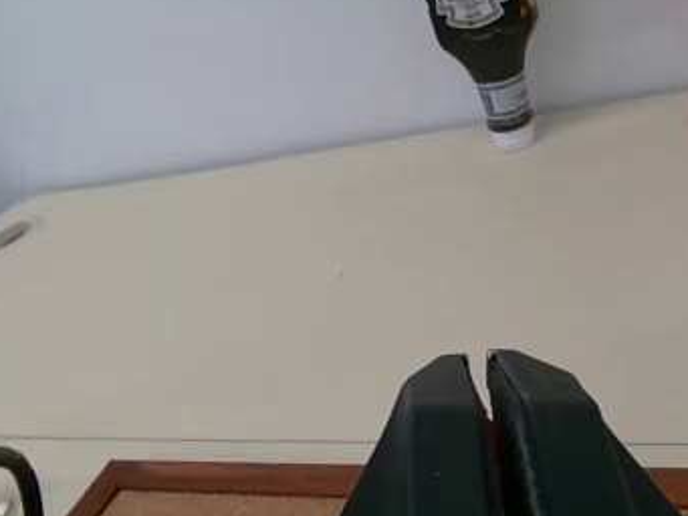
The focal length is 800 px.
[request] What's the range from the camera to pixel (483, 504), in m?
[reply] 0.066m
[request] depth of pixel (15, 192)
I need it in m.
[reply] 0.972m
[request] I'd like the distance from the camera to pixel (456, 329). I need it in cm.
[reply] 43.3cm
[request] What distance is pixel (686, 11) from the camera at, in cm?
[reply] 58.9cm
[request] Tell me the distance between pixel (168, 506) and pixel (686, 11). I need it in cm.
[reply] 50.6cm
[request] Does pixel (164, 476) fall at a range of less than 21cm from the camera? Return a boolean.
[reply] false
